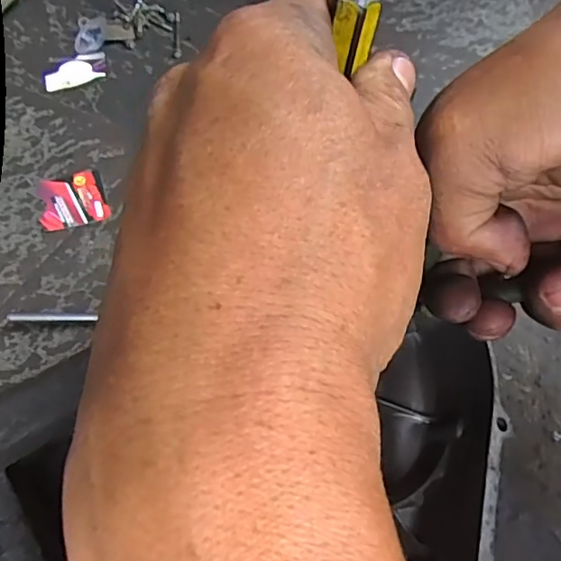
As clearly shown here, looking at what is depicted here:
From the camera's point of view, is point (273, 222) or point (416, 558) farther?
point (416, 558)

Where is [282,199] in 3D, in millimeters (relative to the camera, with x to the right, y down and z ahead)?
(0, -15, 100)

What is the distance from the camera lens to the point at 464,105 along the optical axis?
167mm

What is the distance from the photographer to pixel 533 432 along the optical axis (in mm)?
441

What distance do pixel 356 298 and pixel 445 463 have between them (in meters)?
0.207

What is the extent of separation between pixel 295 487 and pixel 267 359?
1.9 centimetres

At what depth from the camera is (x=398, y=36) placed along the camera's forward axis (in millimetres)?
702

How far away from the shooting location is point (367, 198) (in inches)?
4.25

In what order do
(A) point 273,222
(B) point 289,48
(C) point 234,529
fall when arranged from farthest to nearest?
1. (B) point 289,48
2. (A) point 273,222
3. (C) point 234,529

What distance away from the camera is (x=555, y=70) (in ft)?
0.508

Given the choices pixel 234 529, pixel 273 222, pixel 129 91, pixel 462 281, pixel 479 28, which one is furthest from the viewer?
pixel 479 28

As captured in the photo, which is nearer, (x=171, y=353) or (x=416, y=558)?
(x=171, y=353)

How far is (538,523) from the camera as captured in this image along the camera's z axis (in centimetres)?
28.6

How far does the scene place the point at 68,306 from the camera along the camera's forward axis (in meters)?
0.476

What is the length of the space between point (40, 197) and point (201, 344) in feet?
1.692

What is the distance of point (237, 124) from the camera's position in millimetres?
107

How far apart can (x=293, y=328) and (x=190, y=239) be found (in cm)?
2.5

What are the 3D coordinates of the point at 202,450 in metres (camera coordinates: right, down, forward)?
(-0.011, 0.024, 0.079)

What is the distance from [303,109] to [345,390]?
0.055 meters

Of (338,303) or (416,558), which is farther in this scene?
(416,558)

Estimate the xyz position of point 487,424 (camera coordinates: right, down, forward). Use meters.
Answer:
(0.100, 0.070, 0.269)

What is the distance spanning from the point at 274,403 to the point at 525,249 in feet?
0.448

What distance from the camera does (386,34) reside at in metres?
0.698
